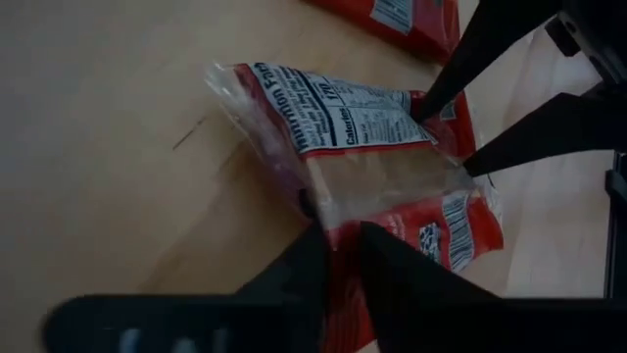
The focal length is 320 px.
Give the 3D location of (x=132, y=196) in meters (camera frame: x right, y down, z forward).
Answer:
(-0.057, 0.005, 0.098)

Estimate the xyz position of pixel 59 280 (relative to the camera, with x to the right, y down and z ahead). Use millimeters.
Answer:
(-70, 28, 85)

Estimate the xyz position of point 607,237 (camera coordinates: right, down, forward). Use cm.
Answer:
(30.6, 6.1, 32.8)

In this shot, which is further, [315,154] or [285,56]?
[285,56]

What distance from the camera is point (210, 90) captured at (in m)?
0.118

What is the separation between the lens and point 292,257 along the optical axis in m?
0.075

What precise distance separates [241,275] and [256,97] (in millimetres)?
63

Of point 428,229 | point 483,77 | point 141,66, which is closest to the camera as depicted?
point 141,66

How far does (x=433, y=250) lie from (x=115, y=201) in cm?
11.9

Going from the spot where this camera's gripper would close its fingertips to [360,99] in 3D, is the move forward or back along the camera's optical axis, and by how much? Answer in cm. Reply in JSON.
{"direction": "forward", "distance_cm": 2.4}

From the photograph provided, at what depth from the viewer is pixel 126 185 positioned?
0.098 metres

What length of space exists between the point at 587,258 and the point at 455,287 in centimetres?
32.9

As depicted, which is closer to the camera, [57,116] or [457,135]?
[57,116]

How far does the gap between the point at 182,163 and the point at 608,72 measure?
0.577 ft

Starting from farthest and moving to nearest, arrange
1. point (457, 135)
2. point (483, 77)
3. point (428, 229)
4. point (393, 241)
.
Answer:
1. point (483, 77)
2. point (457, 135)
3. point (428, 229)
4. point (393, 241)

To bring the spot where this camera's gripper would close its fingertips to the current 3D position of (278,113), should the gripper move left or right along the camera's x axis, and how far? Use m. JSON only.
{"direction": "left", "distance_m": 0.023}

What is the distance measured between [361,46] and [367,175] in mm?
82

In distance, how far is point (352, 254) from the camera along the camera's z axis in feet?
0.318

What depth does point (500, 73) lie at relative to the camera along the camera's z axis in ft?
0.825

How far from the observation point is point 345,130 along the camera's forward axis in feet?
0.394

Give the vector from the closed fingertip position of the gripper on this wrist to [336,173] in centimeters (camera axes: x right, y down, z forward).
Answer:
(-0.3, -2.1, 0.1)

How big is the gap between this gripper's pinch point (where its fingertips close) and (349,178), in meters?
0.020

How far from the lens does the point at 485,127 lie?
223 mm

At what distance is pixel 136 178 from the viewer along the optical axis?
10.0cm

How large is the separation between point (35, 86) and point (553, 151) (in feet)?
0.648

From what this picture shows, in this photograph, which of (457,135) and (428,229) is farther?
(457,135)

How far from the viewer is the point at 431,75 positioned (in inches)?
7.50
